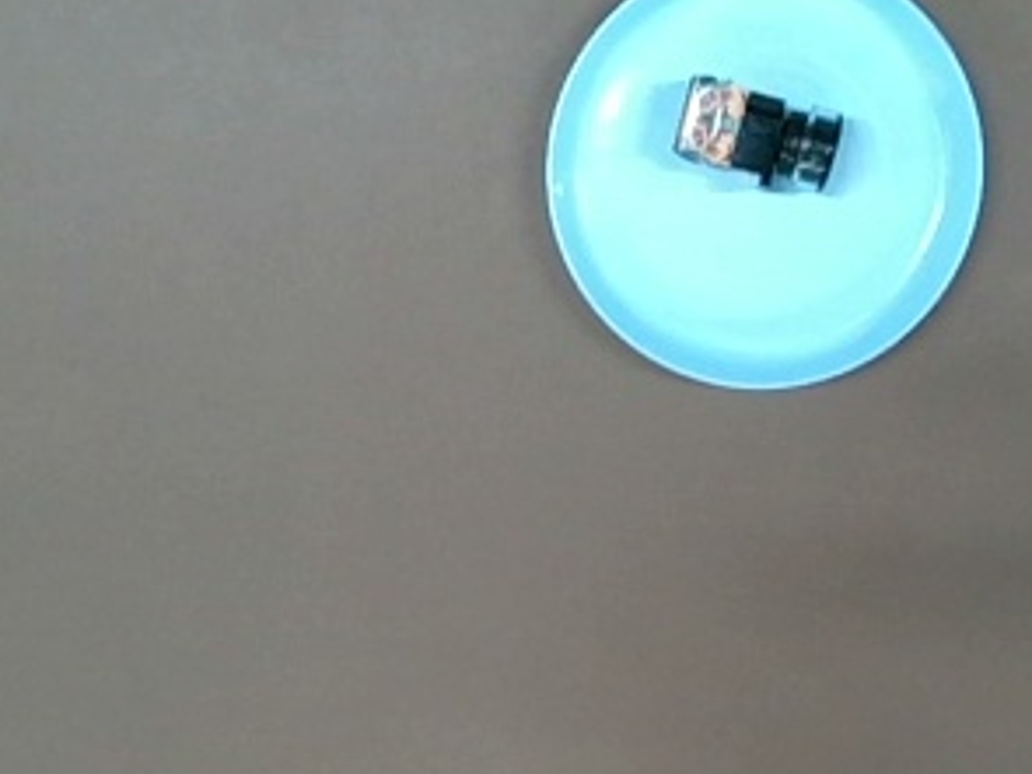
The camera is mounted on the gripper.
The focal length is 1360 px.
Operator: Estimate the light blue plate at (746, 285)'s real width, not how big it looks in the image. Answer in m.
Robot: about 0.186 m
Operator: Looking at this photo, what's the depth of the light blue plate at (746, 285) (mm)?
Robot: about 600 mm
